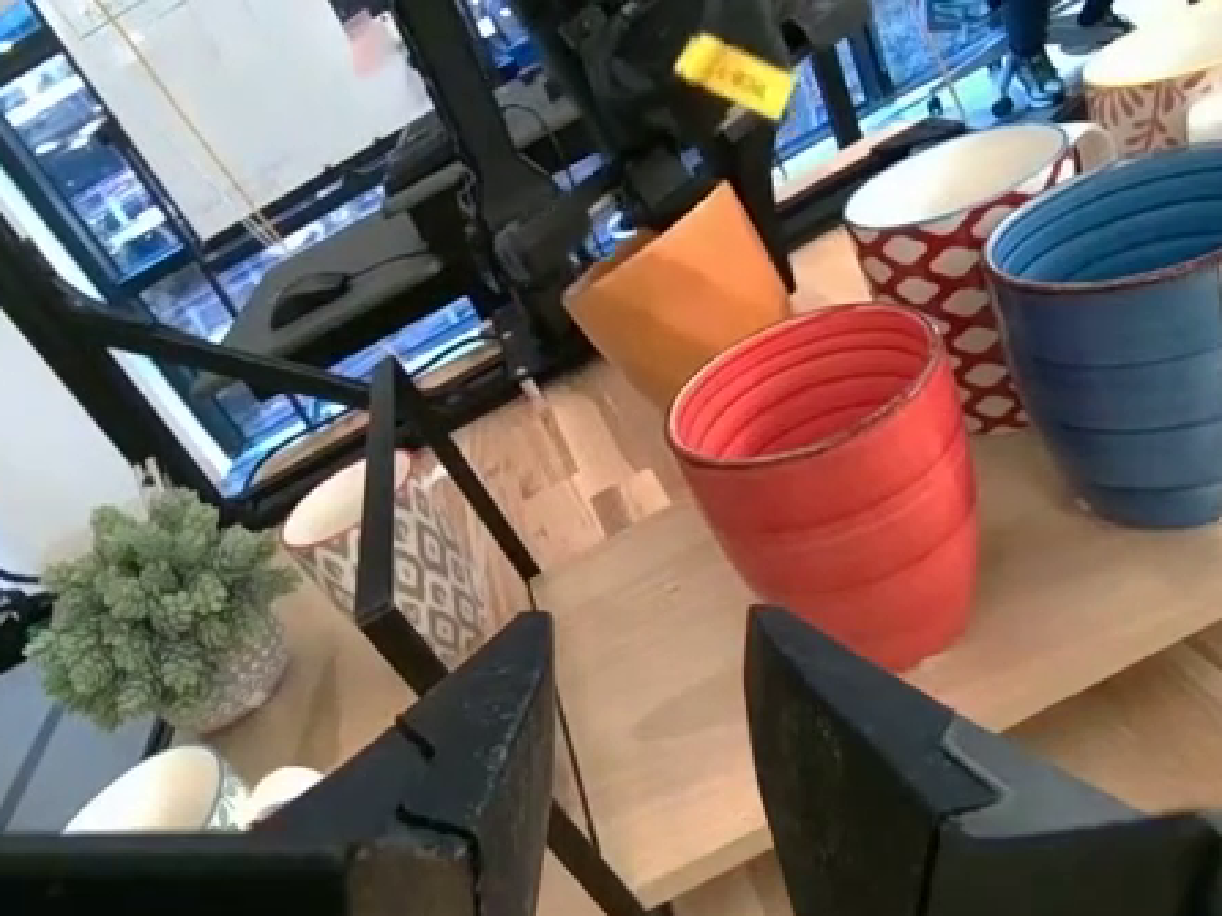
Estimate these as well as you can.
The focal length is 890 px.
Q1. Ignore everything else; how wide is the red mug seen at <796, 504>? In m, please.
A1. 0.078

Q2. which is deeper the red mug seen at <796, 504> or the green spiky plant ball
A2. green spiky plant ball

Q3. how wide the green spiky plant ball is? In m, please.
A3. 0.126

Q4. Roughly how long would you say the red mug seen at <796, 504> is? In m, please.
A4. 0.121

